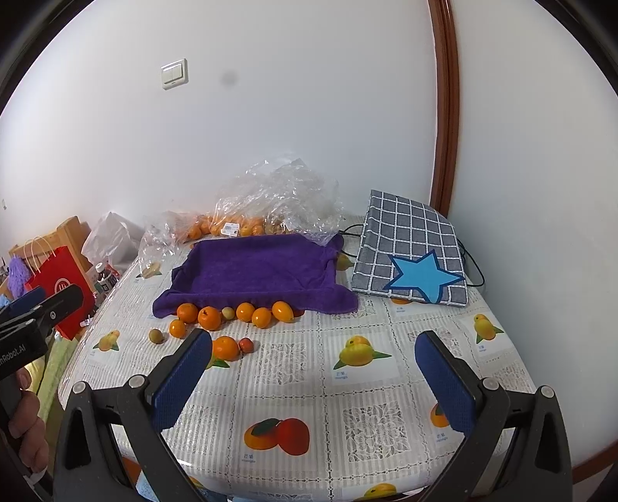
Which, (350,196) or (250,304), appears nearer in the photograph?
(250,304)

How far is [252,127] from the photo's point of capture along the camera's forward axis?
0.609m

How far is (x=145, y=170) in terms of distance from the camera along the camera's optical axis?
0.646 meters

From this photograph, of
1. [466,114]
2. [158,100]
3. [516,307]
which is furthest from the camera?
[158,100]

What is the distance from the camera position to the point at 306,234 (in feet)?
1.853

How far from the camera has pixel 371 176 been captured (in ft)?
2.277

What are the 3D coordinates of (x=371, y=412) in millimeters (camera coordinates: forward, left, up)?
(250, -80, -207)

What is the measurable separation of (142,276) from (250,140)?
1.569 feet

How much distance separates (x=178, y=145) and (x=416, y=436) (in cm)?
88.0

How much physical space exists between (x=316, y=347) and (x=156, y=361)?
0.276m

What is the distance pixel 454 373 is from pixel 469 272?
0.629m

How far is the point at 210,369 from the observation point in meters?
0.314

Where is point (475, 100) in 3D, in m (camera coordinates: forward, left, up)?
(0.423, -0.431, 0.404)

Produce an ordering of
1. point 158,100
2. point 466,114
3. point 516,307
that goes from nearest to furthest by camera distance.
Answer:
point 516,307 → point 466,114 → point 158,100

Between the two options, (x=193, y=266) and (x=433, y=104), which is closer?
(x=193, y=266)

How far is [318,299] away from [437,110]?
0.658m

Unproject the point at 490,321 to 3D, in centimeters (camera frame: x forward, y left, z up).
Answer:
(34.6, -34.5, -12.9)

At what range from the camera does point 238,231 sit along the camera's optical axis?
636 mm

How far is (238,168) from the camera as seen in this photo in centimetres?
67.3

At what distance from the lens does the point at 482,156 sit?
462 mm

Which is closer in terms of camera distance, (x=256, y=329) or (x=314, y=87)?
(x=256, y=329)

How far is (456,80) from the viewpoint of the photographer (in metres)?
0.458

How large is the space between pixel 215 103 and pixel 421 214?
2.133ft
